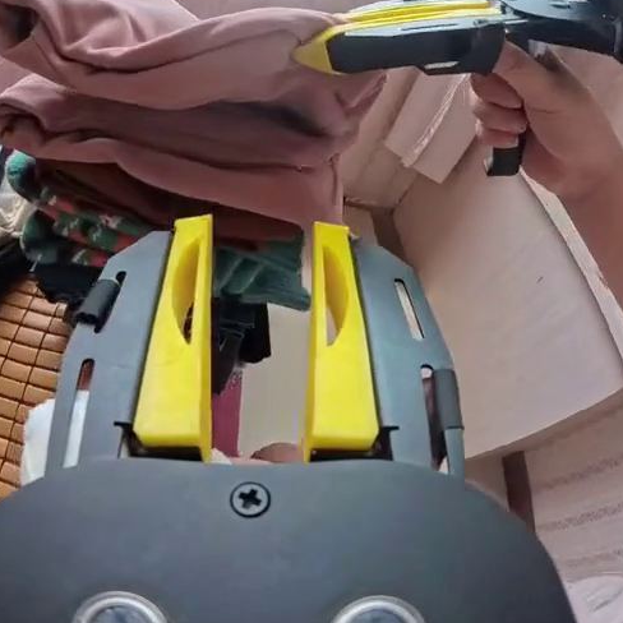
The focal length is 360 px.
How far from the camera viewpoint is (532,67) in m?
0.129

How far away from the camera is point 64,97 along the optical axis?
7.02 inches

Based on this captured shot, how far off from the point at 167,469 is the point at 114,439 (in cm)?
1.5

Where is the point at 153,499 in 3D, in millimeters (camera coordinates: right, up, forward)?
(-23, -31, 51)

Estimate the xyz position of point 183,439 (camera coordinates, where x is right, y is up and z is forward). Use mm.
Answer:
(-23, -25, 65)

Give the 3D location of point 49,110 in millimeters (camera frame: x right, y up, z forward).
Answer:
(-180, 129, 175)

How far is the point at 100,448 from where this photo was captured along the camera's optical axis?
0.195 feet

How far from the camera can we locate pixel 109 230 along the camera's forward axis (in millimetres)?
271

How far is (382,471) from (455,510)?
0.047ft

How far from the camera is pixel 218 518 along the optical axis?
5.1 centimetres

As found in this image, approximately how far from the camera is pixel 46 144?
189 millimetres

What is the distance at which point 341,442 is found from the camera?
7.0 cm

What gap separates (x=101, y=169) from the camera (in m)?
0.228

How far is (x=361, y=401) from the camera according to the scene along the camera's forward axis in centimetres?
7.5

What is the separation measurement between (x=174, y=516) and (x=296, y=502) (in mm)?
19
